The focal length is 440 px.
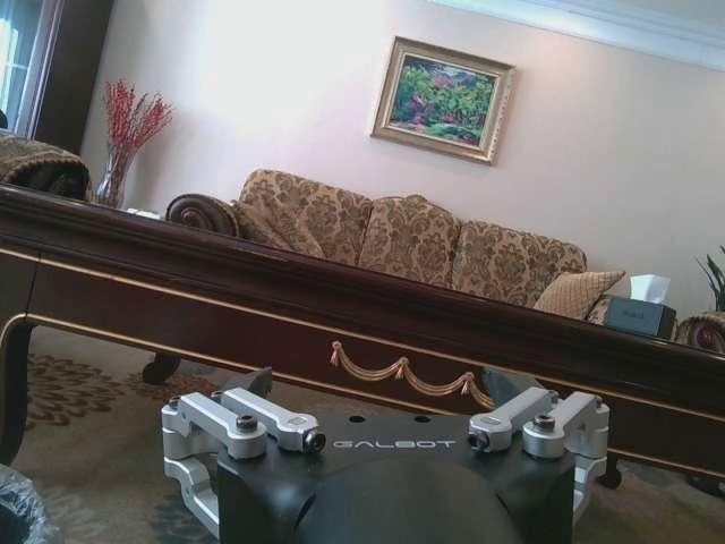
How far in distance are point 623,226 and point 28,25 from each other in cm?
374.5

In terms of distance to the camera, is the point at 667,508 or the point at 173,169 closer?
the point at 667,508

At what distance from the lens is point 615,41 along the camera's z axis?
2841 millimetres

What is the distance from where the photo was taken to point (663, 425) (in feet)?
2.40

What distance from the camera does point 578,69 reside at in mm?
2847

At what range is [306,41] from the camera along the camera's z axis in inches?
111.51

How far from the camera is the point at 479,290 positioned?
246.1cm

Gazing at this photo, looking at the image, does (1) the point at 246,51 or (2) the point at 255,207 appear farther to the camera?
(1) the point at 246,51

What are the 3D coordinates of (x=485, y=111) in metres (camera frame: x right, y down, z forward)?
(0.827, -1.057, 2.849)

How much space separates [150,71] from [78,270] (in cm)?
265.1

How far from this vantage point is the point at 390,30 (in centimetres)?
283.3

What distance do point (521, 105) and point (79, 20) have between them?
2731mm

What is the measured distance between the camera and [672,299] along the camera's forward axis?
2.79m

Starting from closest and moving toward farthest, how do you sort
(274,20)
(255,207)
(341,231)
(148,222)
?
(148,222) < (255,207) < (341,231) < (274,20)

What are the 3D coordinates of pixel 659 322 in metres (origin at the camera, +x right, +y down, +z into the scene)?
(0.718, 0.112, 1.042)

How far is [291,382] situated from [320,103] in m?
2.48

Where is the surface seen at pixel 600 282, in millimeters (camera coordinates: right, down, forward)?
(1178, 36, 2129)

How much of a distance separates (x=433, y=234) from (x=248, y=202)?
107.8 cm

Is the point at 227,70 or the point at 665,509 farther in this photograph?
the point at 227,70

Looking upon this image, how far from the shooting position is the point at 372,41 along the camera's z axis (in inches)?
111.58

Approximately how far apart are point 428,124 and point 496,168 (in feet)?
1.72

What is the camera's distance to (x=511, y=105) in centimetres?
285.3

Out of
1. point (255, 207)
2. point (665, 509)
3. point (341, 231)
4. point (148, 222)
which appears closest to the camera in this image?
point (148, 222)
